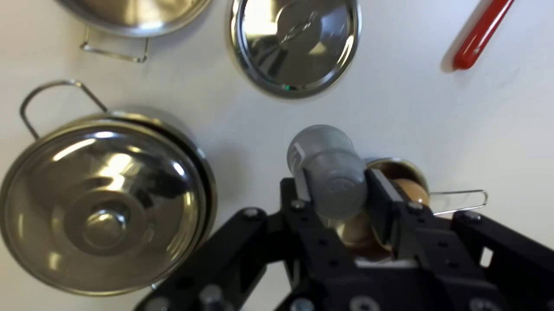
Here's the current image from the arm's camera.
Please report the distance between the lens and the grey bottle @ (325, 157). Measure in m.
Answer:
0.162 m
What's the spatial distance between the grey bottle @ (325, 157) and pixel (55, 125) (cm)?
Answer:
17.3 cm
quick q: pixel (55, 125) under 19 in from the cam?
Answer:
yep
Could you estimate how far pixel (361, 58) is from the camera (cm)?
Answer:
25.0 cm
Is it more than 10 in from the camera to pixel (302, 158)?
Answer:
nope
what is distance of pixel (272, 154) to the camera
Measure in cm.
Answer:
24.8 cm
